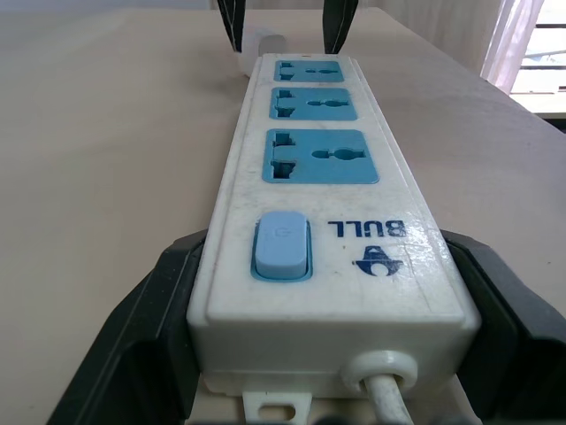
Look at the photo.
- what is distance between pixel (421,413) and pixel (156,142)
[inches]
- 6.8 inches
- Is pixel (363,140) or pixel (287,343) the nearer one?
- pixel (287,343)
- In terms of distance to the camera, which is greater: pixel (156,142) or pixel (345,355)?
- pixel (156,142)
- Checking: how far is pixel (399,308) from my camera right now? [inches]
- 2.6 inches
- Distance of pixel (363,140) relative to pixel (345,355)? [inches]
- 2.8 inches
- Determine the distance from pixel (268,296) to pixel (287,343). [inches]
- 0.4 inches
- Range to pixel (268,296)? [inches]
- 2.7 inches
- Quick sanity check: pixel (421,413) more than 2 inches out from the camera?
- yes
